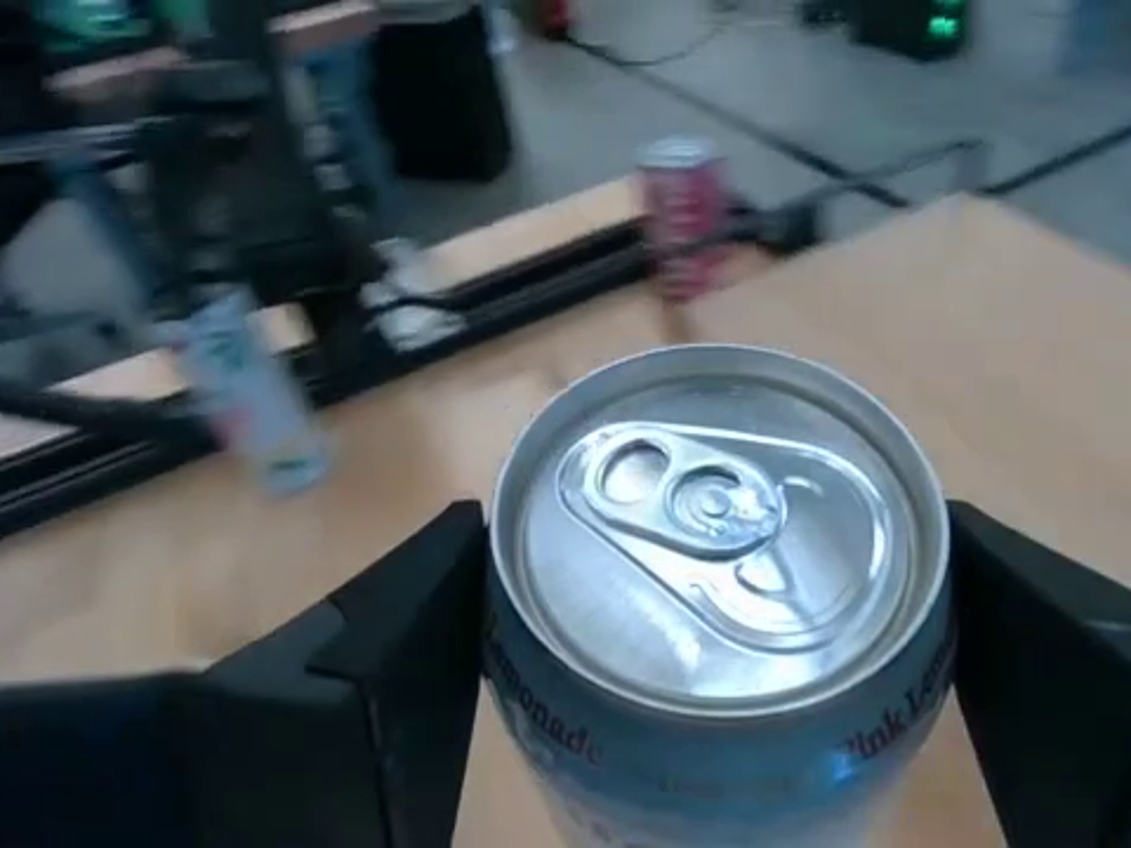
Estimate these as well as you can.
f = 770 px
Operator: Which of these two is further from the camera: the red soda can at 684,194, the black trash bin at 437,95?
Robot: black trash bin
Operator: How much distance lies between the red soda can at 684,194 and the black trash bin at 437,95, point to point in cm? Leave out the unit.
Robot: 219.6
